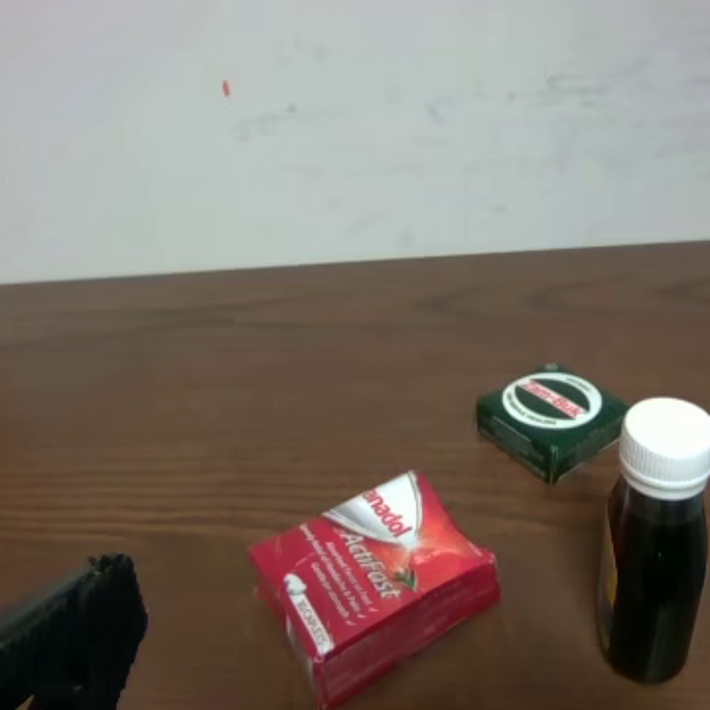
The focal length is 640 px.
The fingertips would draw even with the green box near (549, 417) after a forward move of 24 cm.
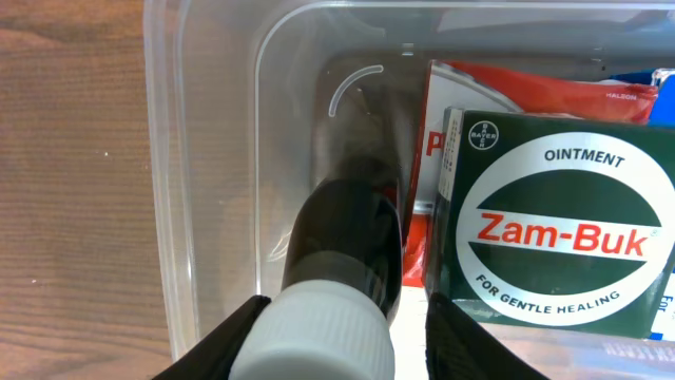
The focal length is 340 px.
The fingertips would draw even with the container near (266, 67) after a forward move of 9 cm.
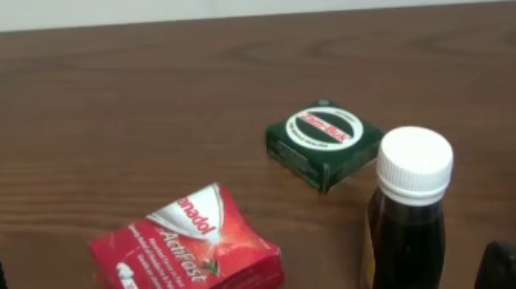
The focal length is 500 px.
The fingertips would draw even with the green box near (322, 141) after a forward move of 24 cm.
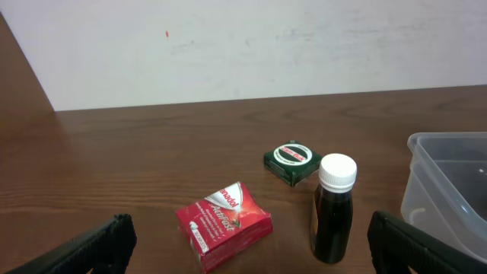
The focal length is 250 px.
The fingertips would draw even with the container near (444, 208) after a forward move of 9 cm.
